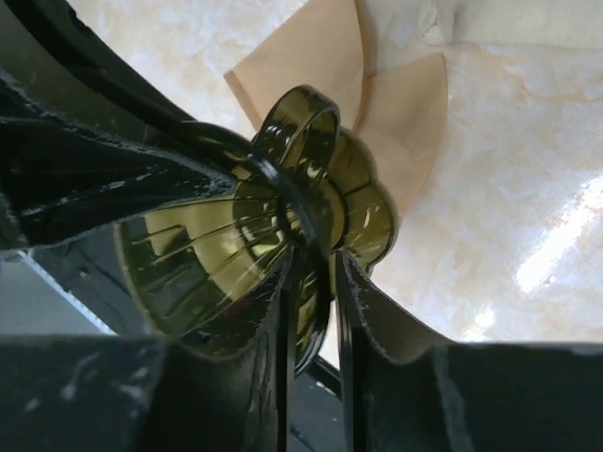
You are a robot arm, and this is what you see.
Query: How far to the left or right of where the gripper is pointing is the brown paper filter near (315, 50)?
Result: 0.2in to the left
Query: Along the gripper's pointing direction, would the brown paper filter near (315, 50) lie beyond a 4in advance? True or false?
Result: true
